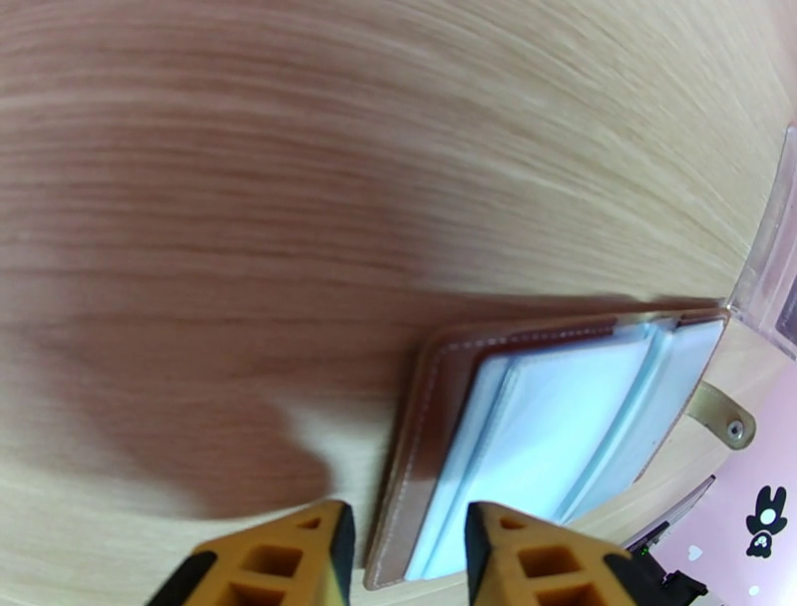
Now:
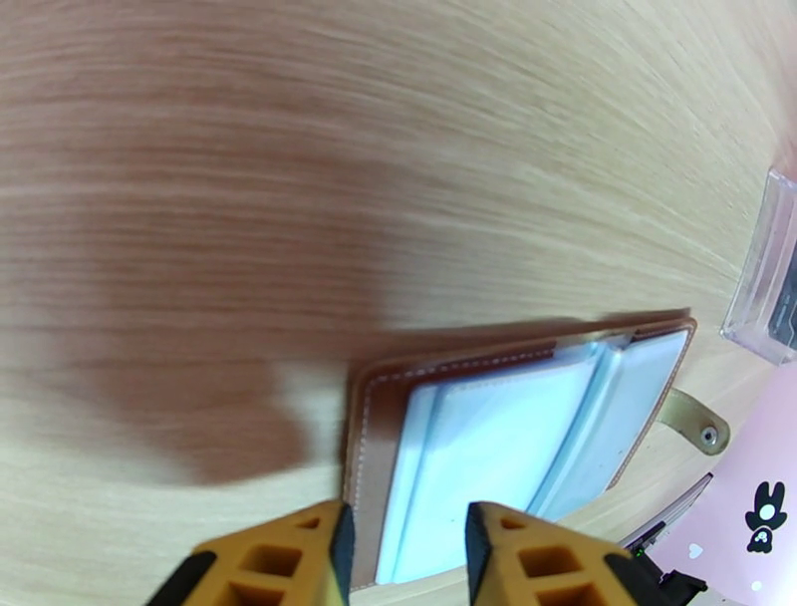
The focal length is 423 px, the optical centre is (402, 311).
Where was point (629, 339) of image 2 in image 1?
[675, 323]
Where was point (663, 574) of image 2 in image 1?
[666, 574]
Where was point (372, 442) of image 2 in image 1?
[430, 421]
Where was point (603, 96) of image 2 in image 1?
[669, 71]
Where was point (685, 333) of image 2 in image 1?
[721, 323]
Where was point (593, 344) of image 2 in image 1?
[645, 325]
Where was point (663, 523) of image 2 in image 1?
[666, 523]
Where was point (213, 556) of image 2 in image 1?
on the gripper
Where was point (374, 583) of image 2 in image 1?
[402, 579]
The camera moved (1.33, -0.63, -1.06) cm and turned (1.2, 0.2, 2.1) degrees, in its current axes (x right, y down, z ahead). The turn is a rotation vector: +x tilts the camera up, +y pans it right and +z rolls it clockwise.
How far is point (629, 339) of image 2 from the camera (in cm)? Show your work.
In image 1: (675, 323)
Lens distortion: too large to triangulate
Estimated depth ≈ 12.7 cm
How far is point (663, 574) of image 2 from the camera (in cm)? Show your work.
In image 1: (666, 574)
Lens distortion: too large to triangulate
Estimated depth ≈ 38.0 cm
